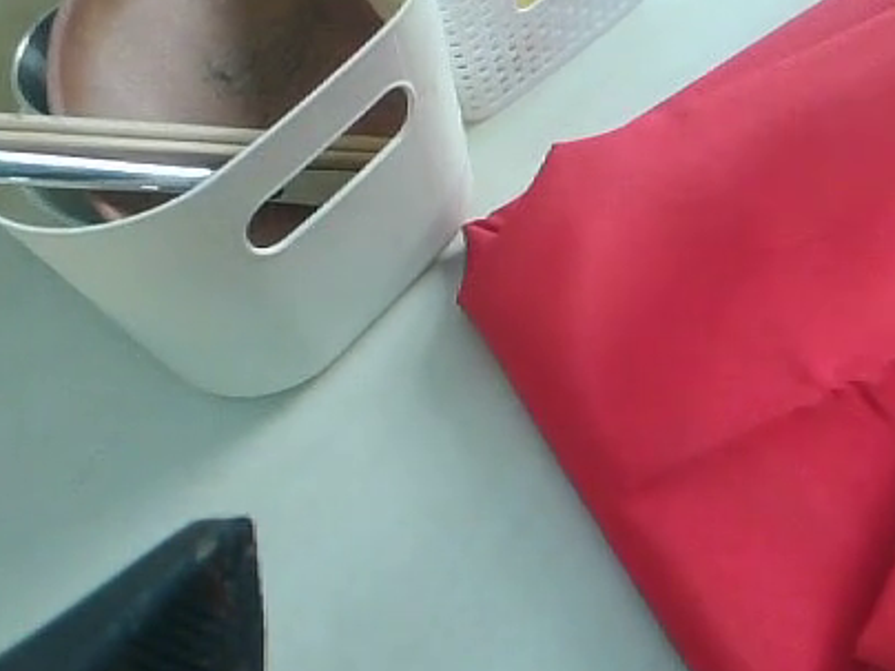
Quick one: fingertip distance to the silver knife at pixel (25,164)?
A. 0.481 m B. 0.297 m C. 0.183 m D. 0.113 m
B

